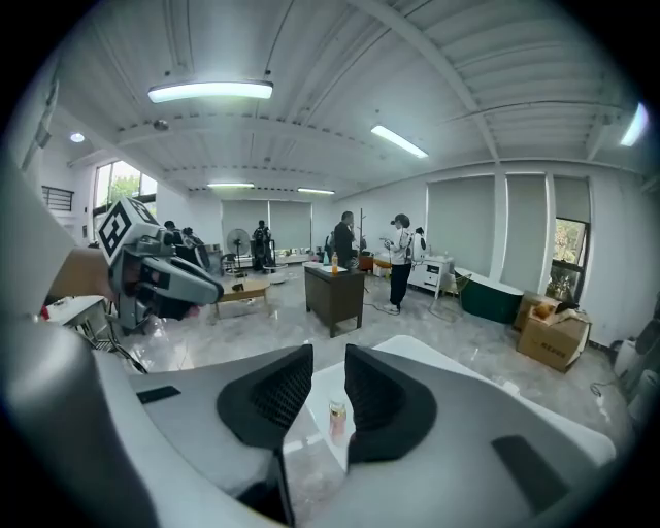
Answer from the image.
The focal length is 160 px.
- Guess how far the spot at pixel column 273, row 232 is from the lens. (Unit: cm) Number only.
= 553.9
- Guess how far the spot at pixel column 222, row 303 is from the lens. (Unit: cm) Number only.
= 250.3
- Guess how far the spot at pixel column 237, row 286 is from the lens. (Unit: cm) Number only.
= 202.8
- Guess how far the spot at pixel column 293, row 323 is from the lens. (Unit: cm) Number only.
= 210.9
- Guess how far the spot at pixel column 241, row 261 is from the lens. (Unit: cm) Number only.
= 503.6
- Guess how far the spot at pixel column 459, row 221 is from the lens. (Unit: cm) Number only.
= 279.8
